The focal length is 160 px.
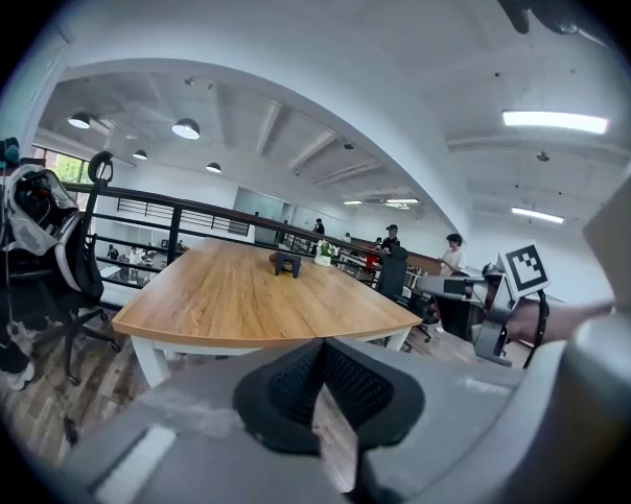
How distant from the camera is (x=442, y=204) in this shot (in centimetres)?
242.4

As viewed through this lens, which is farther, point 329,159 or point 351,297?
point 329,159

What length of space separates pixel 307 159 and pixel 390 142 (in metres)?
3.096

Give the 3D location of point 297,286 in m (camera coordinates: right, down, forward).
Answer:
(-0.076, 0.143, 0.639)

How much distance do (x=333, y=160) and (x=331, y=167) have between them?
434mm

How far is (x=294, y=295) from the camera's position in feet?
1.790

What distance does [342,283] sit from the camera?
0.876 m

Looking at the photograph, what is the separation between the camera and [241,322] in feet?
1.037

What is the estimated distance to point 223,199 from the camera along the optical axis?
4.624m

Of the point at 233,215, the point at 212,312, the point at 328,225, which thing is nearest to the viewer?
the point at 212,312

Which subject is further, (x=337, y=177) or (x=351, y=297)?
(x=337, y=177)

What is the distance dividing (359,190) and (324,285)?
17.067 ft

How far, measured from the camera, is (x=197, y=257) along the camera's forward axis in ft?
1.975

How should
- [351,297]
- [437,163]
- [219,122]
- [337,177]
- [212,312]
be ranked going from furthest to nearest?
[337,177] → [219,122] → [437,163] → [351,297] → [212,312]

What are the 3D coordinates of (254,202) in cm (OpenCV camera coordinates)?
(-207.1, -167.6, 506.1)

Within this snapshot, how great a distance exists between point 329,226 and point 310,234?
3.976 meters

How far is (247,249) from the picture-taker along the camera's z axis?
99.3 cm

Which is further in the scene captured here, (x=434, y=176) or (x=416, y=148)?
(x=434, y=176)

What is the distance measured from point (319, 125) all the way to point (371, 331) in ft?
12.052

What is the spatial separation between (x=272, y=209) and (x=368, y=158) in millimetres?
3477

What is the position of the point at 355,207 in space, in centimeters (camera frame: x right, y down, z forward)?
(148.0, -166.5, 562.6)

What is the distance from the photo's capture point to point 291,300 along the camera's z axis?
0.506 meters

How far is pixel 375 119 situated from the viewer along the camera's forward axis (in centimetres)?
145.2
